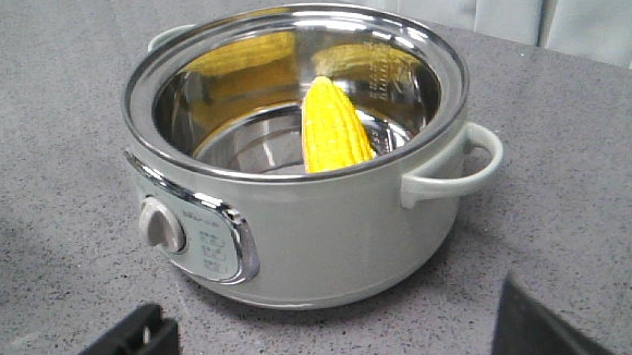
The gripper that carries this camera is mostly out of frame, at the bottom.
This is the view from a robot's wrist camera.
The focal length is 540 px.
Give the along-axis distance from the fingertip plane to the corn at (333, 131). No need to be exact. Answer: approx. 11 inches
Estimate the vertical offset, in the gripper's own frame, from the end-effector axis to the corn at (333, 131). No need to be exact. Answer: down by 1 inch
